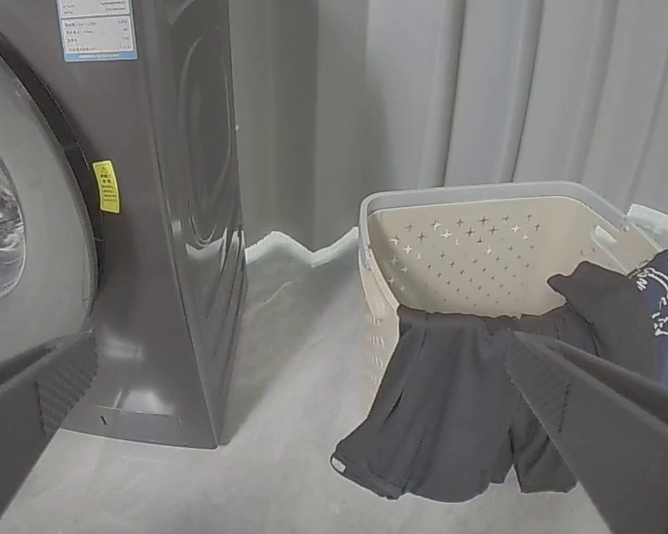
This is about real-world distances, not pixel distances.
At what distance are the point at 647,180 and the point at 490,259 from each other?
31.15 inches

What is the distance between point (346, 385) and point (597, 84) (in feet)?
2.767

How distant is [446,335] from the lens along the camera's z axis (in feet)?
1.475

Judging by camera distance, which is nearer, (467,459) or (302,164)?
(467,459)

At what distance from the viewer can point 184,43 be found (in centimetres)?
39.1

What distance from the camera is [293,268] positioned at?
3.454 feet

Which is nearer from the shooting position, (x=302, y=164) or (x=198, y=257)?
(x=198, y=257)

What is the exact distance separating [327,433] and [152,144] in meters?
0.555

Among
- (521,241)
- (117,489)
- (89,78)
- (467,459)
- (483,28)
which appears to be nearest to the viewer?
(89,78)

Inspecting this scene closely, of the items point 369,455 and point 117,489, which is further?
point 117,489

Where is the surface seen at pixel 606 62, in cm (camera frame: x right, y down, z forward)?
(66.0, -43.3, 88.7)

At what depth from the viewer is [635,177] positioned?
104.8 centimetres

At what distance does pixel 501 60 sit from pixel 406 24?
8.64 inches

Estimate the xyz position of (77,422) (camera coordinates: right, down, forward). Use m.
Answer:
(-0.390, 0.270, 0.654)

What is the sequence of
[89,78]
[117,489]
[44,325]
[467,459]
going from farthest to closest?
[117,489]
[467,459]
[44,325]
[89,78]

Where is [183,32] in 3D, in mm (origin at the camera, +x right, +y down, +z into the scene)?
(-153, -230, 388)

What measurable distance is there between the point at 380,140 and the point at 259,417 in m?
0.631

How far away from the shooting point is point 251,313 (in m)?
0.937

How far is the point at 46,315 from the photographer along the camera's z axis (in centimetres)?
43.8

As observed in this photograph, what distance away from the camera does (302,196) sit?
40.11 inches

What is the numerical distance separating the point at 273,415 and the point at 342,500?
181 mm

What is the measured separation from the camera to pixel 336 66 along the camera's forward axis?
824 mm

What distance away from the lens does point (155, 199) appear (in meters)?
0.391
